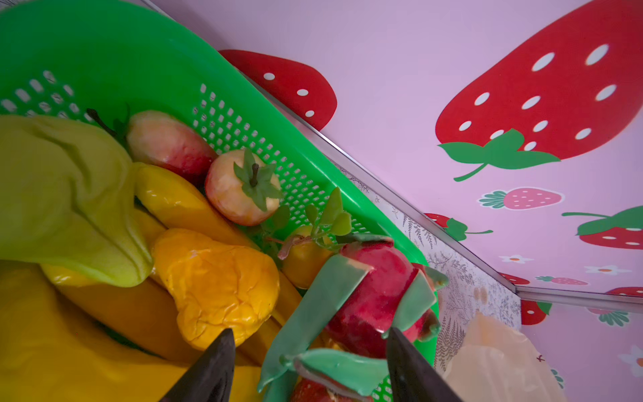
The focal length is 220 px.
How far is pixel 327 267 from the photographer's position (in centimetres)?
16.2

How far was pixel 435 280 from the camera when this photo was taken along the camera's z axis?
0.200 metres

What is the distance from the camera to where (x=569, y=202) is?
33.3cm

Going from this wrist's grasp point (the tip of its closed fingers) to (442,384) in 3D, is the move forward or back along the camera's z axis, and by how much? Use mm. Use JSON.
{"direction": "back", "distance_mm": 30}

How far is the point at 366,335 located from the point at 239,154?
0.482 ft

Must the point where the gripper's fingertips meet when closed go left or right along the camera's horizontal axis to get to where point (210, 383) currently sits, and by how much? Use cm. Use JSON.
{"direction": "left", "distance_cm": 3.1}

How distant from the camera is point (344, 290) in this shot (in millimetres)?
146

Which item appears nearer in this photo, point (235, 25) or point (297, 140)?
point (297, 140)

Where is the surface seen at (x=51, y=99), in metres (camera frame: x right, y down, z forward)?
(-0.144, -0.058, 0.124)

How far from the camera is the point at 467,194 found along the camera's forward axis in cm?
37.8

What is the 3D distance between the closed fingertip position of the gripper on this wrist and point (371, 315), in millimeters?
67

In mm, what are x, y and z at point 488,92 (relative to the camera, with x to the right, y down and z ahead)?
(180, -112, 228)

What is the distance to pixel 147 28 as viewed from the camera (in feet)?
0.426

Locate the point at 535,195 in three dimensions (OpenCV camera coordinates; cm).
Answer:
(33.8, -2.3, 33.9)

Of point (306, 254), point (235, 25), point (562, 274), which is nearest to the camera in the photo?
point (306, 254)

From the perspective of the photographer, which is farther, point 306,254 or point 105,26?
point 306,254

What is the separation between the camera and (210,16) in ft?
0.750

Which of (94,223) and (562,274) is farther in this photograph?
(562,274)

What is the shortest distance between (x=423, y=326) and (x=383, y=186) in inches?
10.68

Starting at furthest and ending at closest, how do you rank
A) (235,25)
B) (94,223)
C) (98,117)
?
(235,25) > (98,117) > (94,223)

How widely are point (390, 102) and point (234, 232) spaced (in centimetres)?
22.3

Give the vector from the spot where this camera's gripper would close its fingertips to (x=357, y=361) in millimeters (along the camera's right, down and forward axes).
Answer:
(26, 27, 30)

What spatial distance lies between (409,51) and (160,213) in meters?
0.248

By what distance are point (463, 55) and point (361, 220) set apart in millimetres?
168

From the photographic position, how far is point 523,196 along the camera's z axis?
0.348 meters

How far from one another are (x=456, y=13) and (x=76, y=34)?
0.829ft

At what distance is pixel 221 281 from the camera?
0.428 feet
